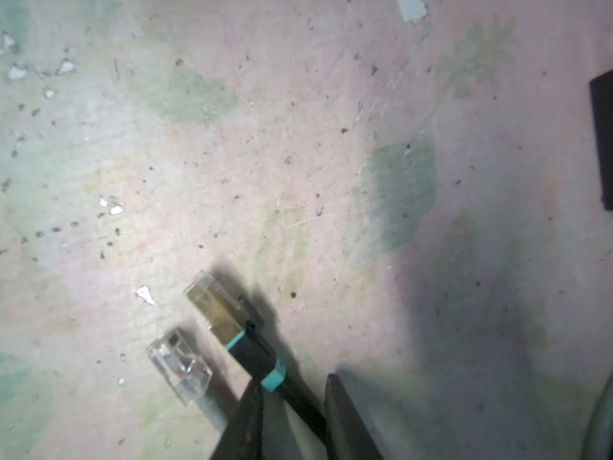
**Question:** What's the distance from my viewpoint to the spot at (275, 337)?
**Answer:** Approx. 96 mm

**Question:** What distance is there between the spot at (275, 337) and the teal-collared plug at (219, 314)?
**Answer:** Approx. 24 mm

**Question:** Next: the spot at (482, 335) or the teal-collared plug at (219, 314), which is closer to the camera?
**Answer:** The teal-collared plug at (219, 314)

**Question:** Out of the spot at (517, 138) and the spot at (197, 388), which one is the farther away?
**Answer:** The spot at (517, 138)

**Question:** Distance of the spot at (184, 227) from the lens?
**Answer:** Approx. 91 mm

